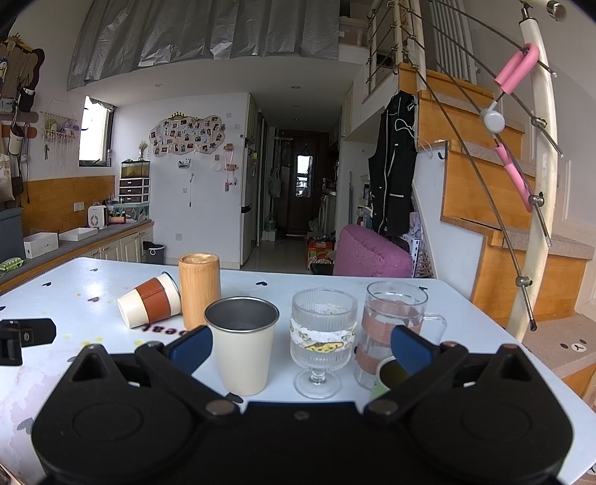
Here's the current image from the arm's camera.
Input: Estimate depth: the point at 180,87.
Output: 2.20 metres.
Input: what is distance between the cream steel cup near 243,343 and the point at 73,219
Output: 2.89 metres.
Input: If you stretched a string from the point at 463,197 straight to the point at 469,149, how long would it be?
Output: 0.16 metres.
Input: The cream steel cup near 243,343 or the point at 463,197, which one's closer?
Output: The cream steel cup near 243,343.
